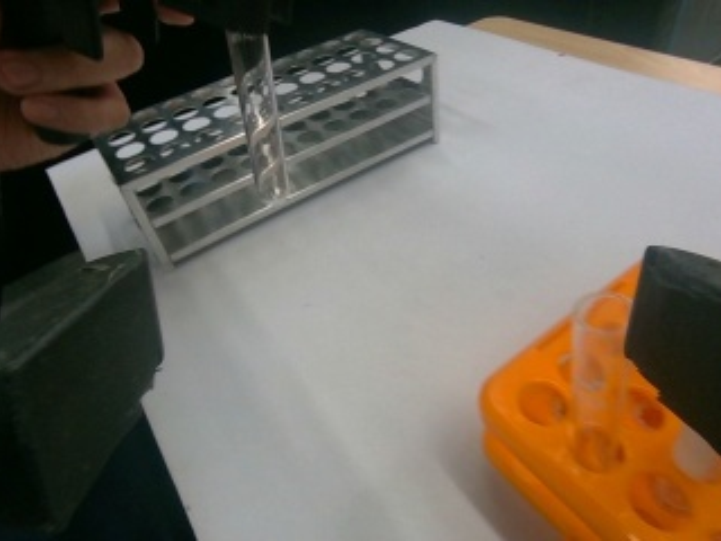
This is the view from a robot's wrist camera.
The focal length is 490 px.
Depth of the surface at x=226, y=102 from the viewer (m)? I'd say 0.352 metres.
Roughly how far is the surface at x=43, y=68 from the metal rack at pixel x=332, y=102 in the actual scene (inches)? Around 7.2 inches.
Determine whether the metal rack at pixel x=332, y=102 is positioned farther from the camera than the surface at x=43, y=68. yes
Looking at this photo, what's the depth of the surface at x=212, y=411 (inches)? The camera is 9.9 inches from the surface at x=212, y=411.
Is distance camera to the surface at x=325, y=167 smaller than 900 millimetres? yes
